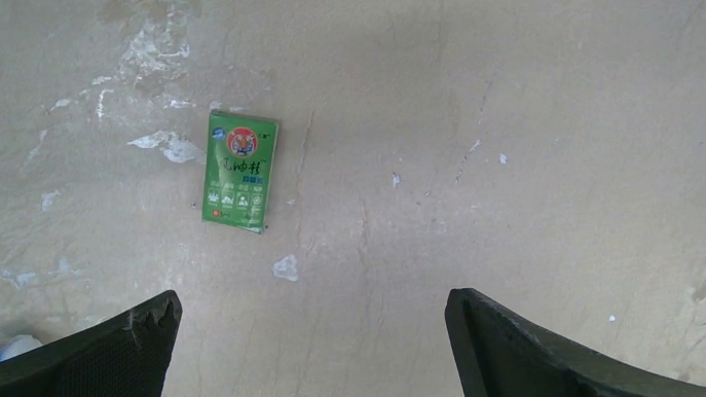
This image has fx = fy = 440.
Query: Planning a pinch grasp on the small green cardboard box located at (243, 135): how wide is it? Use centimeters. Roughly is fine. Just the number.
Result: 3
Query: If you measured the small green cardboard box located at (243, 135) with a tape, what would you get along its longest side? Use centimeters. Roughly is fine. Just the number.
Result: 6
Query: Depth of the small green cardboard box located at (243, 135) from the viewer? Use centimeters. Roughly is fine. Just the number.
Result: 23
